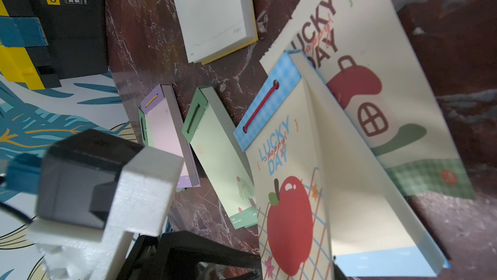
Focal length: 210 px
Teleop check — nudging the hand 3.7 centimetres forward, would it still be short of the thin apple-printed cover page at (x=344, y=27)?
Yes.
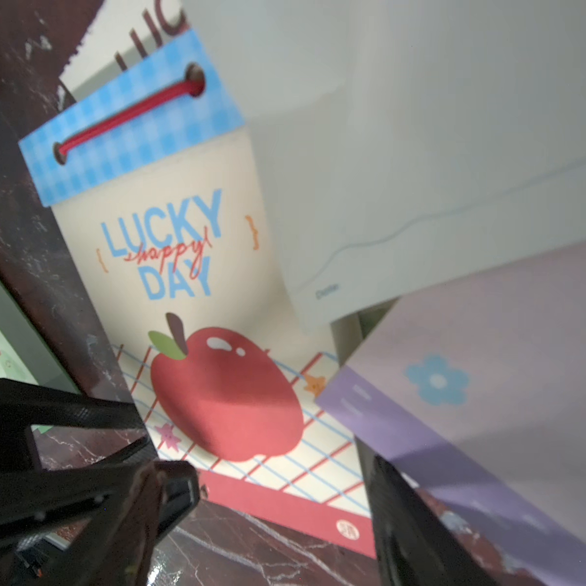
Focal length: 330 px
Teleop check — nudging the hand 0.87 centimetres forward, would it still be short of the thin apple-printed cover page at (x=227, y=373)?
Yes.
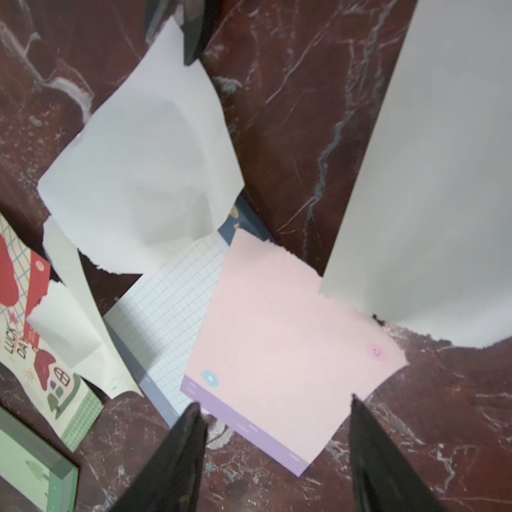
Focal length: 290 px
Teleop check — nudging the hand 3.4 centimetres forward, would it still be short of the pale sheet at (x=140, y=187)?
Yes.
